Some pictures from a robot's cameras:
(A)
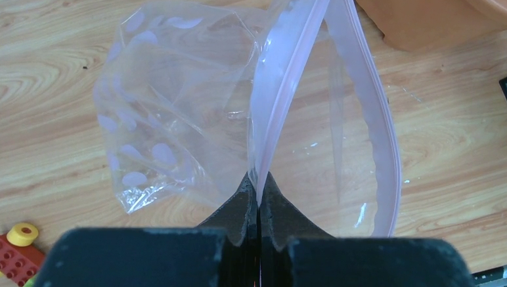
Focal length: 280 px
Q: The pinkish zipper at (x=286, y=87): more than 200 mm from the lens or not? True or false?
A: False
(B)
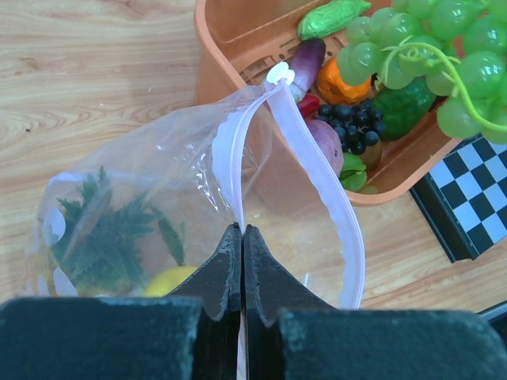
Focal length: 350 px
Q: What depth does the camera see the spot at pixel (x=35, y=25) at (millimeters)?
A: 446 mm
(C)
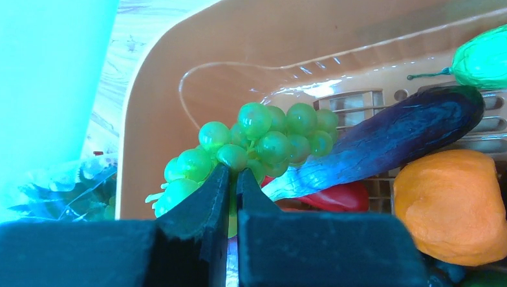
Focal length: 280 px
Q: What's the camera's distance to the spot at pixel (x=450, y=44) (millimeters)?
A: 211 mm
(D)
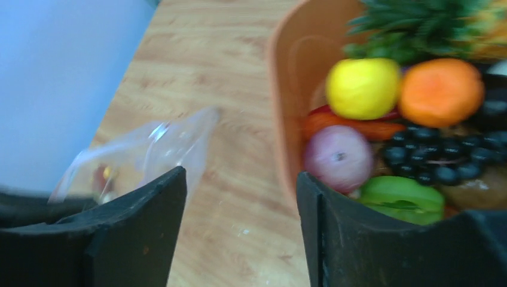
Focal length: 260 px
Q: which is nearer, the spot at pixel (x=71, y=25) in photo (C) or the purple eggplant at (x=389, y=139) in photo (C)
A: The purple eggplant at (x=389, y=139) in photo (C)
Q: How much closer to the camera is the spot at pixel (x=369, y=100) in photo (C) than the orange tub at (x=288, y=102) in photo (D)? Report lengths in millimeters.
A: 41 mm
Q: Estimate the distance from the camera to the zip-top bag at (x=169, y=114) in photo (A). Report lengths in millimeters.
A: 341 mm
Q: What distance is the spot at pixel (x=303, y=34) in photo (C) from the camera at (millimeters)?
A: 212 mm
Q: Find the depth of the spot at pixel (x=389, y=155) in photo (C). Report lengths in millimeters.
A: 200 mm
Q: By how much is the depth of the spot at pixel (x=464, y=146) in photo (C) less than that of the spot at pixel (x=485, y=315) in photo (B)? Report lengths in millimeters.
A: 302 mm
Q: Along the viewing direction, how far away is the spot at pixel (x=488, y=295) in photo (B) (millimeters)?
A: 524 mm
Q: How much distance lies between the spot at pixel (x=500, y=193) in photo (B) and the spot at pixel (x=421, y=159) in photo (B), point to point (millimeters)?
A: 270 mm
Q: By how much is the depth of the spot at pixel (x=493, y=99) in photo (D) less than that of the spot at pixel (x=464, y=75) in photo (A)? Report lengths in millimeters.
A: 79 mm
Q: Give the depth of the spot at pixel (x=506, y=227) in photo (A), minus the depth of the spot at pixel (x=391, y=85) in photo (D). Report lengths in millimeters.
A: 78 mm
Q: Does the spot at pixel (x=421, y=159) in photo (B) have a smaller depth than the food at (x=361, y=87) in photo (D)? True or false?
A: False
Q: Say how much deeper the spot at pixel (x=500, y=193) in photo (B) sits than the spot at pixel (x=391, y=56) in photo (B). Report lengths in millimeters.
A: 366 mm
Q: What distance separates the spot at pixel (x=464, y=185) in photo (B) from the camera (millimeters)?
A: 525 mm
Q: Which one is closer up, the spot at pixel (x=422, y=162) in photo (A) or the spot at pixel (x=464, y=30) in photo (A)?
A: The spot at pixel (x=464, y=30) in photo (A)
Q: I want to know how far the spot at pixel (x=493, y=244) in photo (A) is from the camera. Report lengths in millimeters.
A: 348 mm
